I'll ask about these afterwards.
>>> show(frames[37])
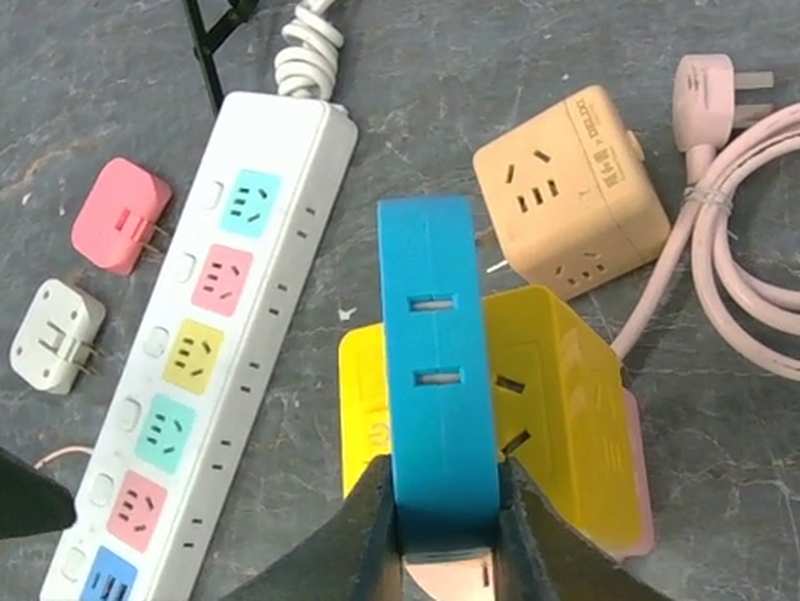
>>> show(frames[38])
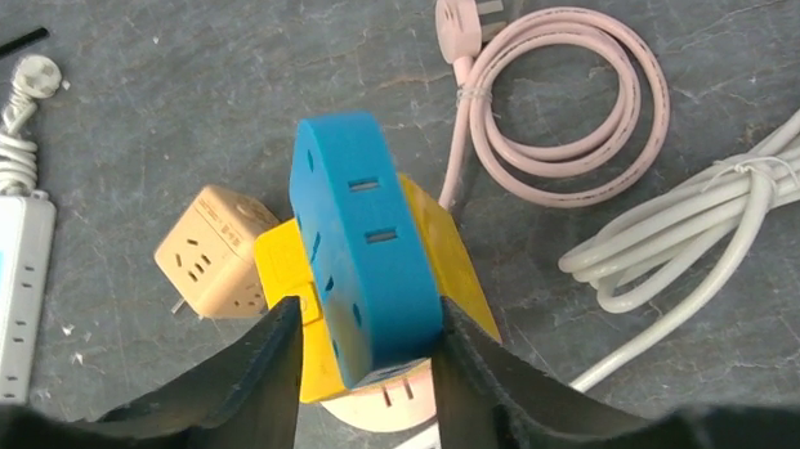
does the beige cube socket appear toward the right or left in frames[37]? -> right
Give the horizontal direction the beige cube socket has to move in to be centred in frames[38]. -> right
